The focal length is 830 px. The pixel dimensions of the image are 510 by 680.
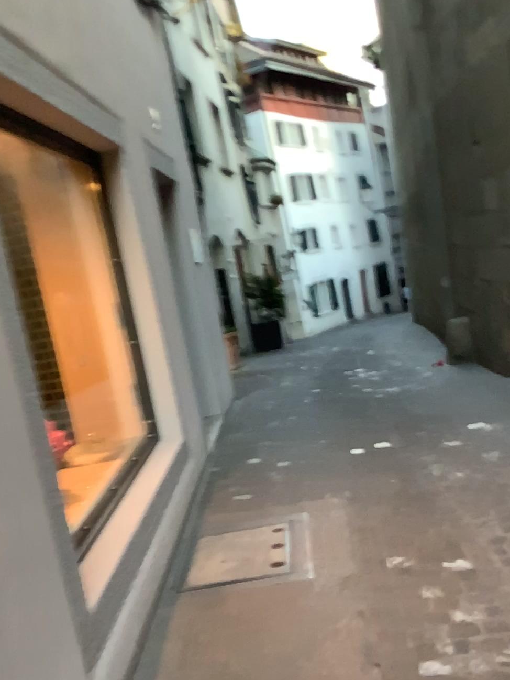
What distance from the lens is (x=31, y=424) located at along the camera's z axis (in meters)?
2.24

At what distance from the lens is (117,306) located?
4728 millimetres

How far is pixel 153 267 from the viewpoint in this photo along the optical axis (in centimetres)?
493

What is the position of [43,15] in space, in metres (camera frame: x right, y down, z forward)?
(-0.80, -1.23, 3.20)

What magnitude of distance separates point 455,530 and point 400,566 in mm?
434

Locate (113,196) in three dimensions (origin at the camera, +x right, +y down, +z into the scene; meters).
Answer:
(-0.77, -0.78, 4.56)

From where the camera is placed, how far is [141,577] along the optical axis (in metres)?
3.14

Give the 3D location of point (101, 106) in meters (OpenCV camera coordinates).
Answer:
(-0.73, -1.12, 4.02)

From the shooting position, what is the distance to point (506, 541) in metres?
3.47

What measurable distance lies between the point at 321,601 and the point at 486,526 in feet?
3.09

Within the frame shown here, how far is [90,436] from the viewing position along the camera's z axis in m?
4.24

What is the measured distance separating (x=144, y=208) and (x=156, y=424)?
4.16ft

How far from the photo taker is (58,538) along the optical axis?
2.29 m

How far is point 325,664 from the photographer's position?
2.69 metres

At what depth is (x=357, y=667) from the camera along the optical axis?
2.64 metres
